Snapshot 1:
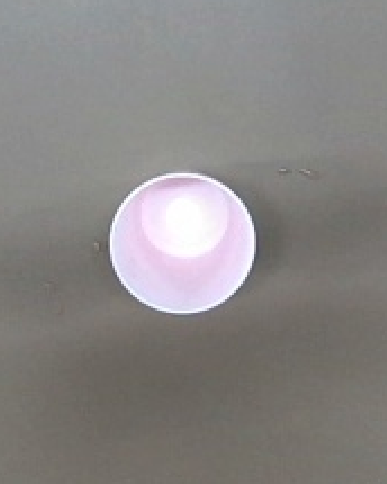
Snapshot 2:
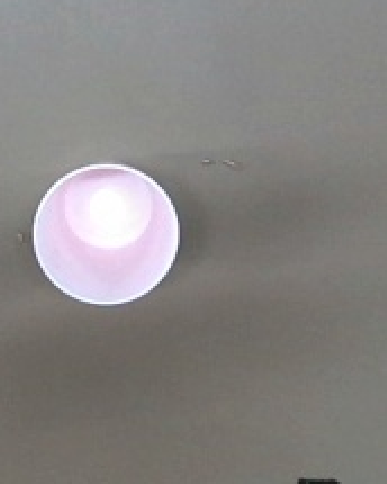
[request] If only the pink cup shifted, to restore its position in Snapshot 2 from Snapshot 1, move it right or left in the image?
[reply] left
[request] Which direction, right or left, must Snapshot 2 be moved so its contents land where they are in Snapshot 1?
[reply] right
